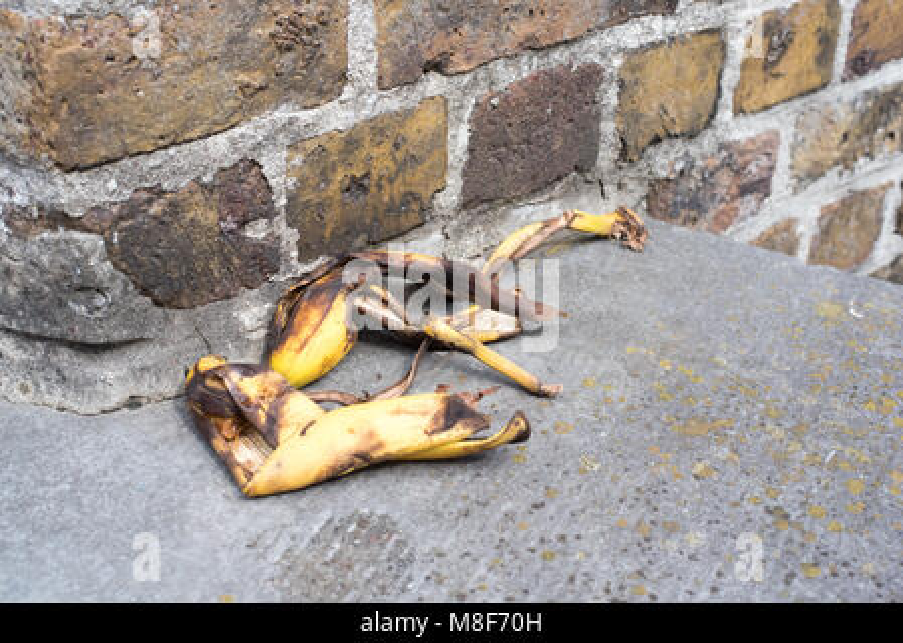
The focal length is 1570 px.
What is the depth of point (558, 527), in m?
0.719
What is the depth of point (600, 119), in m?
0.994
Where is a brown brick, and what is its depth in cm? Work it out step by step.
Position in the image: (367, 179)
Endpoints: (292, 226), (447, 125)
Span in pixels = sqrt((447 - 292)^2 + (226 - 125)^2) = 185 px
Real span: about 10.3 cm
Depth = focal length * real span / span in pixels = 1570 * 10.3 / 185 = 87.4 cm
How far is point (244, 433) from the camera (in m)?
0.771
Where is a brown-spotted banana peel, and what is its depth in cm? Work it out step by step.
Position in the image: (499, 316)
Endpoints: (270, 340), (640, 248)
Span in pixels = sqrt((640 - 270)^2 + (340 - 248)^2) = 381 px
Real span: about 20.4 cm
Depth = focal length * real span / span in pixels = 1570 * 20.4 / 381 = 84.1 cm
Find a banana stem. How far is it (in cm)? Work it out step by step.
Position in the image: (489, 358)
Endpoints: (427, 322), (556, 394)
Span in pixels = sqrt((556 - 427)^2 + (394 - 322)^2) = 148 px
Real span: about 7.8 cm
Depth = focal length * real span / span in pixels = 1570 * 7.8 / 148 = 82.7 cm
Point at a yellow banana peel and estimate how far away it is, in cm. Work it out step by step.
Position in the image: (320, 437)
Endpoints: (196, 420), (525, 437)
Span in pixels = sqrt((525 - 196)^2 + (437 - 420)^2) = 329 px
Real span: about 15.9 cm
Depth = focal length * real span / span in pixels = 1570 * 15.9 / 329 = 75.9 cm
